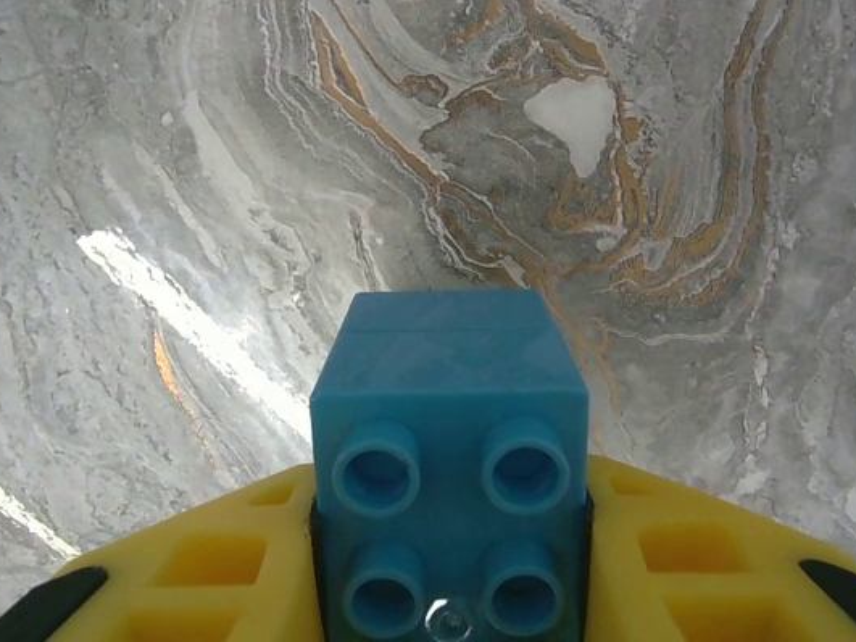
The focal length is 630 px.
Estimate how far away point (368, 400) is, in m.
0.07
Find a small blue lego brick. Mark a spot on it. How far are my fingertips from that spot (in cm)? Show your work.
Where the fingertips would meet: pixel (449, 494), depth: about 9.3 cm
Small blue lego brick: pixel (448, 399), depth: about 7.2 cm
Ahead = object depth - fingertip depth = 7.2 - 9.3 = -2.1 cm
Right of the fingertips: about 0.0 cm
Down from the fingertips: about -1.9 cm
Straight-line distance = sqrt(ahead^2 + right^2 + down^2) = sqrt((-2.1)^2 + 0.0^2 + (-1.9)^2) = 2.8 cm
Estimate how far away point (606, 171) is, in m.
0.14
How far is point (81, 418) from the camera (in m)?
0.15
